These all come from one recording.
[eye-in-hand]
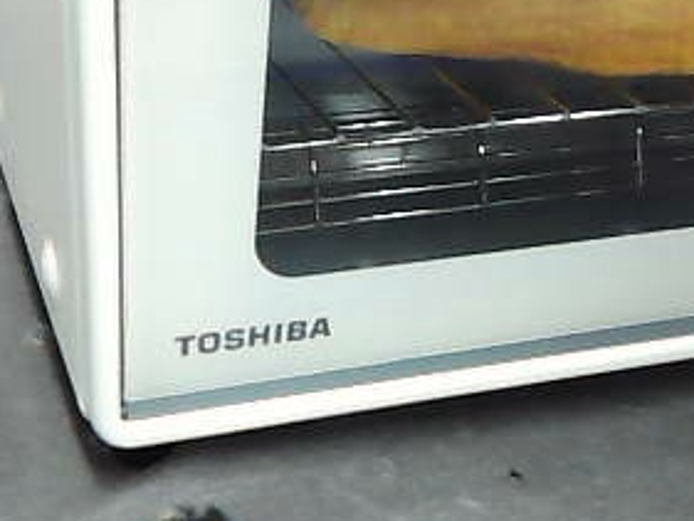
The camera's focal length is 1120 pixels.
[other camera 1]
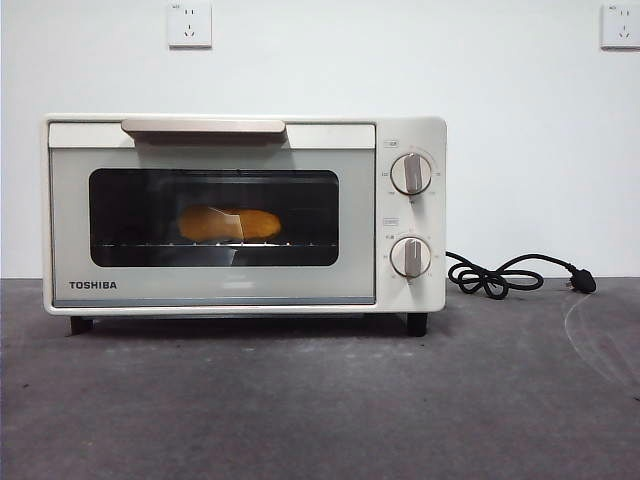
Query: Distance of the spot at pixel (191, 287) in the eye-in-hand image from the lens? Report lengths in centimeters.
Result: 26.4 cm from the camera.
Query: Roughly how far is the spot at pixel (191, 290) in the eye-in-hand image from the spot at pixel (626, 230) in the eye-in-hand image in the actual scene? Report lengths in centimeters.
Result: Somewhere around 12.0 cm.
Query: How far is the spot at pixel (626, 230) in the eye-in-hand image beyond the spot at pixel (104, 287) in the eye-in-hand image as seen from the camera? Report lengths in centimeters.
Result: By about 5.5 cm.
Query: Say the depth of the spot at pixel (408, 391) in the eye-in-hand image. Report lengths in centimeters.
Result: I'd estimate 30.3 cm.
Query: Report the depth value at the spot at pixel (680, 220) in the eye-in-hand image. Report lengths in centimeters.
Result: Depth: 31.6 cm.
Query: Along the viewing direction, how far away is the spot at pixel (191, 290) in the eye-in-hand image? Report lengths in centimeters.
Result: I'd estimate 26.4 cm.
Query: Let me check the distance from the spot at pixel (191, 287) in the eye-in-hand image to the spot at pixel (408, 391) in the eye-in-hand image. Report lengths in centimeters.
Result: ~7.2 cm
